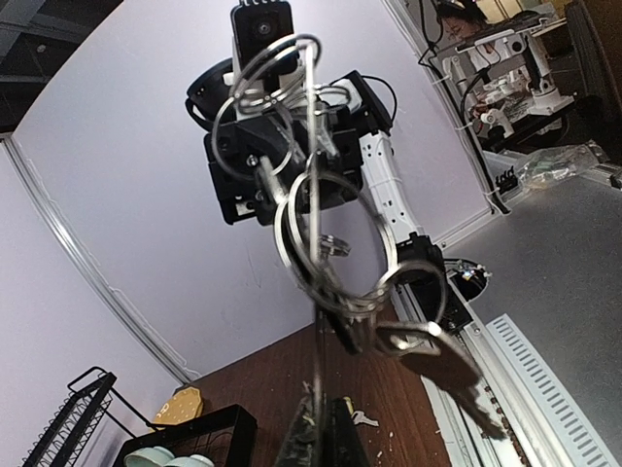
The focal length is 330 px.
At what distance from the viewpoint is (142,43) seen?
582mm

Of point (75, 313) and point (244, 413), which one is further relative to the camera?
point (75, 313)

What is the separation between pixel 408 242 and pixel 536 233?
11.58 inches

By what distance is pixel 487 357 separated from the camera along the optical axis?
40.9 cm

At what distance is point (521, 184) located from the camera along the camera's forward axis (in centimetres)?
68.7

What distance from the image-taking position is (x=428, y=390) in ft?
1.41

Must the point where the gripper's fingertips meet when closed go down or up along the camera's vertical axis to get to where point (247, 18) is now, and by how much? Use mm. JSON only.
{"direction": "up", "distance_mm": 183}

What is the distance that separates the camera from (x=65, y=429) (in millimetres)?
473

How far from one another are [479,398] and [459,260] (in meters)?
0.32

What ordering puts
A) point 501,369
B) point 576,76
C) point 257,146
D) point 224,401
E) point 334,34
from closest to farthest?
point 257,146, point 501,369, point 334,34, point 224,401, point 576,76

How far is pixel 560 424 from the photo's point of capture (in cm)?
25.9

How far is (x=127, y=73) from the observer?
23.92 inches

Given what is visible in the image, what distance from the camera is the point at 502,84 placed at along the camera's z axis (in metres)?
0.94

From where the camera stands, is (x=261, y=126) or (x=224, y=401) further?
(x=224, y=401)

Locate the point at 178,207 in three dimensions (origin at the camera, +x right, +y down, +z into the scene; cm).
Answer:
(-34.2, -8.4, 73.4)

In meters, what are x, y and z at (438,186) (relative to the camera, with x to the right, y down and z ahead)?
(0.272, -0.129, 0.711)

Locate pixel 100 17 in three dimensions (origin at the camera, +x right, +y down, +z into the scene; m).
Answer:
(-2.063, -2.106, 2.082)

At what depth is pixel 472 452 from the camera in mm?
304

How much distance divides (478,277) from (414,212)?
233 millimetres

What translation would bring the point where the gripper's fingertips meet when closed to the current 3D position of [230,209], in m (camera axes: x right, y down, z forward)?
(-0.062, -0.075, 0.124)

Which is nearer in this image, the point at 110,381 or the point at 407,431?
the point at 407,431

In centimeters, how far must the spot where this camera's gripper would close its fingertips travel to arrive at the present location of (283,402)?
55.9

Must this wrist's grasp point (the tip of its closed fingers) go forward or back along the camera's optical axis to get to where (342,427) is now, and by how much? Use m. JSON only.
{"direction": "back", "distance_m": 0.020}

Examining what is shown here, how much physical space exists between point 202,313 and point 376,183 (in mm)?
595

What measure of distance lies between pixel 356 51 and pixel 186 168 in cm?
45.9

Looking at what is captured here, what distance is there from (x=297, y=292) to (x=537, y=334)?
1.852 feet

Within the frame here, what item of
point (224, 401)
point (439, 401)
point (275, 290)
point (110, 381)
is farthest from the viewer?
point (275, 290)
